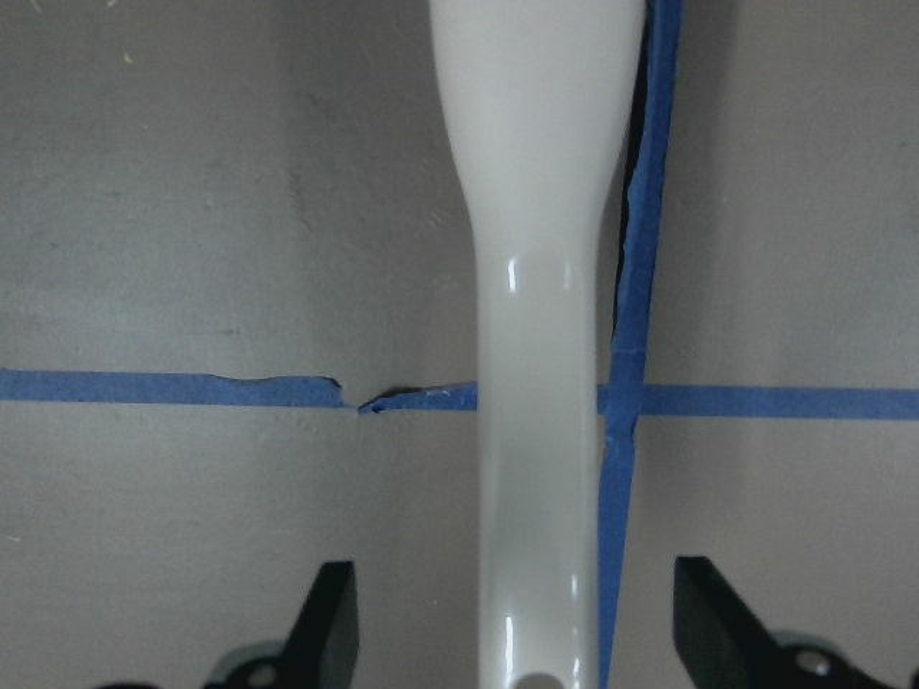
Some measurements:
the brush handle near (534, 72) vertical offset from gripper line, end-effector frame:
up by 0.11 metres
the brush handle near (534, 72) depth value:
0.12 metres
